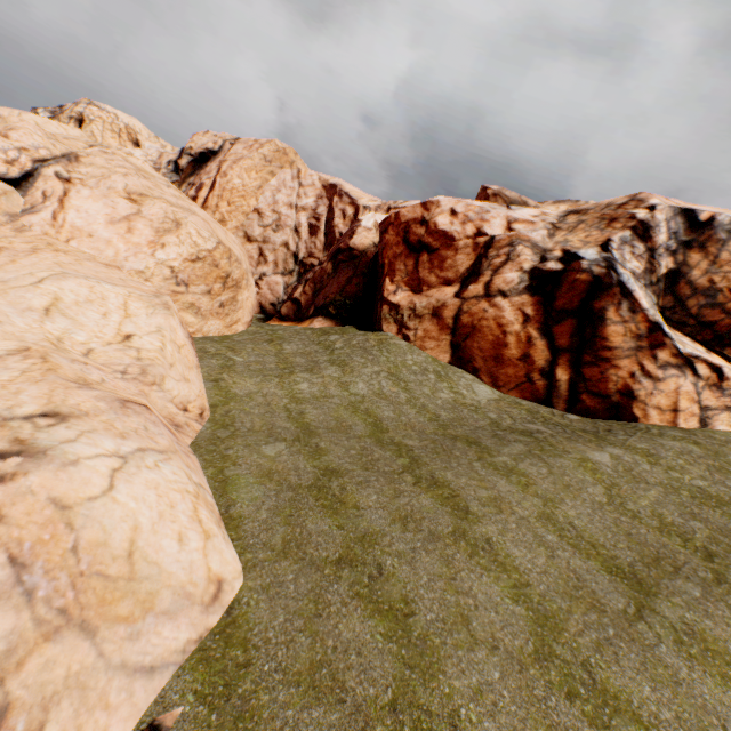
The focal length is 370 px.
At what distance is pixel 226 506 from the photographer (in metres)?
9.84

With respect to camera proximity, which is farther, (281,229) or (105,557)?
(281,229)

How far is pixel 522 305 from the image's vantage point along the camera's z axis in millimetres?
22078

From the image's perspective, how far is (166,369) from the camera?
13.1 meters

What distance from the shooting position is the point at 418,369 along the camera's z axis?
22.5 metres

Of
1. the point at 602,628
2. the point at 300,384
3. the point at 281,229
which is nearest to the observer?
the point at 602,628

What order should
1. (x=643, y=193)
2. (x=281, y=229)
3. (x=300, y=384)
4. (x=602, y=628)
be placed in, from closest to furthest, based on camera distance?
1. (x=602, y=628)
2. (x=300, y=384)
3. (x=643, y=193)
4. (x=281, y=229)

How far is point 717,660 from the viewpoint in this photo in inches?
291

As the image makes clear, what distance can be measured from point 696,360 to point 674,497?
31.4ft

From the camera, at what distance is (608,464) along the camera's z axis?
14.0m

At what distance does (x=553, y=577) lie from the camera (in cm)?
890

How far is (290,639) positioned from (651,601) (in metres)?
8.34

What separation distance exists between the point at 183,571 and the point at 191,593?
0.42 meters

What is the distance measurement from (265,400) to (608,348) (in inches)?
708

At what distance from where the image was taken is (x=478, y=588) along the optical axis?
817 centimetres

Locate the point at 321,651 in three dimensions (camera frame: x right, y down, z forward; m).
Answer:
(-0.77, 5.03, 6.43)

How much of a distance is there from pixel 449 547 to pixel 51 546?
8.01m

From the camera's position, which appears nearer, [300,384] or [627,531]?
[627,531]

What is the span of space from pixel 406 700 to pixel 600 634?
15.2ft

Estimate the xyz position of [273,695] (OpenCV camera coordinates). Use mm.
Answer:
(-1436, 5145, 5707)

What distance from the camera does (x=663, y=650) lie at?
7.46 metres

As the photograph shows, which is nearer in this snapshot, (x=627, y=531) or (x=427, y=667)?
(x=427, y=667)

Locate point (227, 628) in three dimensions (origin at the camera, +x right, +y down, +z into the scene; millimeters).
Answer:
(-2511, 4803, 6668)
